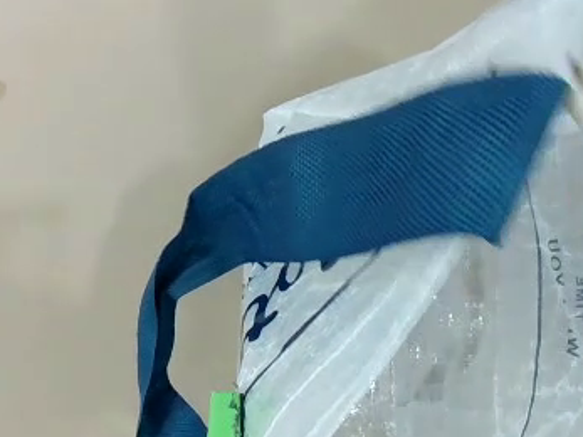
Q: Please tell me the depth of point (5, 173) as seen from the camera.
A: 13.7 inches
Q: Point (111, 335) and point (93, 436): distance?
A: 2.7 inches
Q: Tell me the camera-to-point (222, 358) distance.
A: 15.1 inches
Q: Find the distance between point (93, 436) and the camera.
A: 14.2 inches
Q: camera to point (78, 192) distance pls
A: 14.2 inches
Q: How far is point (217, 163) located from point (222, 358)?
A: 4.9 inches
